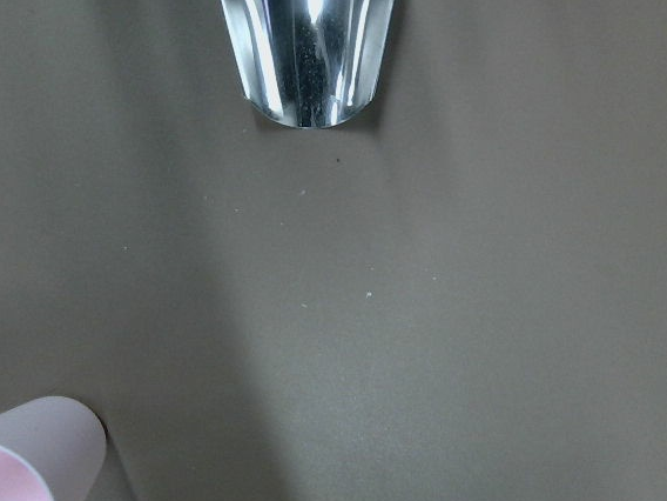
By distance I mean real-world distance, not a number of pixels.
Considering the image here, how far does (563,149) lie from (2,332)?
1.128 ft

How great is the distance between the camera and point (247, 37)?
285 mm

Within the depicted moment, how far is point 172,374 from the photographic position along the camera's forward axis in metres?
0.32

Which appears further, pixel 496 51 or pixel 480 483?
pixel 480 483

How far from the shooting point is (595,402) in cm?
32.9

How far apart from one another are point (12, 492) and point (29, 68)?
0.23 m

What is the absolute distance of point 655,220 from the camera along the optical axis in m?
0.32

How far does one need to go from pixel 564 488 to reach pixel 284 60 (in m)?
0.30

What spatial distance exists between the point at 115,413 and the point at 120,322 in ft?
0.18

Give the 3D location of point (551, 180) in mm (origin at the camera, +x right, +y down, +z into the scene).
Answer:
(127, -41, 316)

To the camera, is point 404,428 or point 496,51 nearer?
point 496,51

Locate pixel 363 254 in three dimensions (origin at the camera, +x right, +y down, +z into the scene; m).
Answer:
(0.018, 0.002, 0.318)

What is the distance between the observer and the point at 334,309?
0.32 m

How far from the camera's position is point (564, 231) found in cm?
31.9

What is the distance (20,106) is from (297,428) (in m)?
0.24

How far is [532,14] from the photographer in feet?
1.00

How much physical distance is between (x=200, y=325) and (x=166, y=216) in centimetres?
6.6

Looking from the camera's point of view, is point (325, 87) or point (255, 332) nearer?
point (325, 87)

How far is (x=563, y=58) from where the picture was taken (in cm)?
30.9

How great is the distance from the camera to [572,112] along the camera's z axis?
31.2 cm

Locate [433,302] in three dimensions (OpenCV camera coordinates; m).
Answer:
(0.060, 0.031, 0.322)
